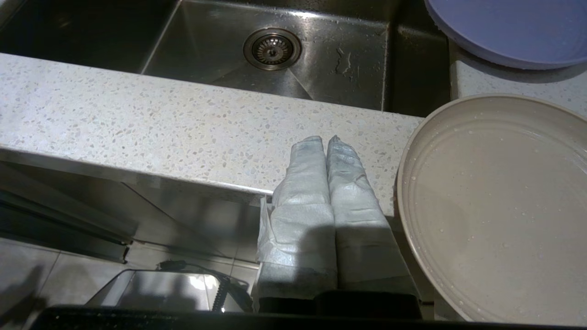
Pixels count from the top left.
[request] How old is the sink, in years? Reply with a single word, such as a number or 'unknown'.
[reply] Unknown
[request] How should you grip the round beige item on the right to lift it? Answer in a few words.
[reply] Pinch it by its rim
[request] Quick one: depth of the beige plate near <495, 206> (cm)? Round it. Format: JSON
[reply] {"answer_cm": 25}
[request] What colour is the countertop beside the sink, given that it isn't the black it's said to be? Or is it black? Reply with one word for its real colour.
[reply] White
